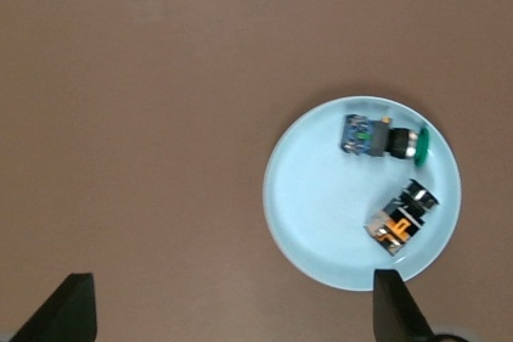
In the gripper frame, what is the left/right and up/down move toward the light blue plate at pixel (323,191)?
You'd move 2.6 in to the right and 1.9 in down.
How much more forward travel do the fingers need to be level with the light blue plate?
Still 11.3 in.
